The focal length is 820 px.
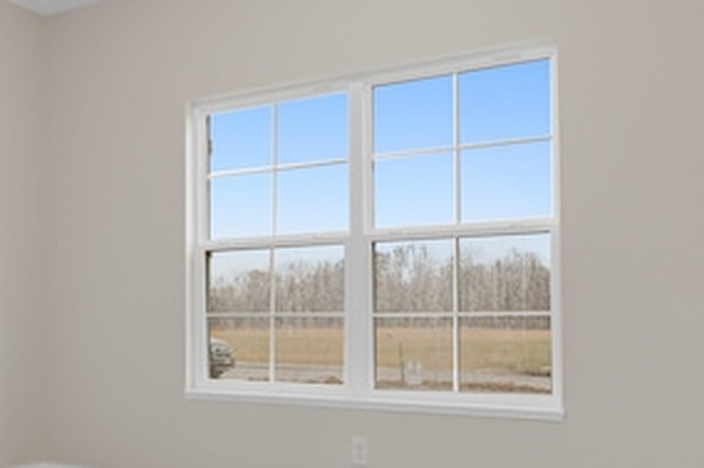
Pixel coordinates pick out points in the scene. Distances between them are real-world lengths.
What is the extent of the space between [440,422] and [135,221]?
198 centimetres

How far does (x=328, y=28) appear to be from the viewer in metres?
4.15

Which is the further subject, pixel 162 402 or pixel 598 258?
pixel 162 402

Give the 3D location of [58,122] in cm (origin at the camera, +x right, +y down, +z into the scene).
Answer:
(-175, -68, 478)

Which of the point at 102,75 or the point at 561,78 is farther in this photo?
the point at 102,75

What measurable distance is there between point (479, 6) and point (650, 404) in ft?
5.92

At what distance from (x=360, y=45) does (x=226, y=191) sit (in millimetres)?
1016

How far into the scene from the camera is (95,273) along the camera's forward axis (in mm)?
4543

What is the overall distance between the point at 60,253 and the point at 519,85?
2630 mm

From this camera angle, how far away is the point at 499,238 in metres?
3.82

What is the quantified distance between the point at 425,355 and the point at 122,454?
1.78 metres

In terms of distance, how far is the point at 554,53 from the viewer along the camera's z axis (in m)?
3.79

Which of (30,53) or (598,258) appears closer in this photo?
(598,258)

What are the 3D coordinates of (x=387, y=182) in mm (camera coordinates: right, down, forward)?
(146, -234, 4060)

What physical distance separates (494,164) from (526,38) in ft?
1.72

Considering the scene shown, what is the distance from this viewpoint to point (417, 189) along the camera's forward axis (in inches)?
157

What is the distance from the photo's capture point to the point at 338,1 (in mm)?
4138

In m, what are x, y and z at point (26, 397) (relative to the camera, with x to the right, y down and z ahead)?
(-1.91, 0.95, 4.48)

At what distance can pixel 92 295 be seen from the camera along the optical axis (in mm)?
4530

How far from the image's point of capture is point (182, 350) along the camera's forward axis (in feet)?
14.0

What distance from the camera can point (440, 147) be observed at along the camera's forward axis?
3966 mm
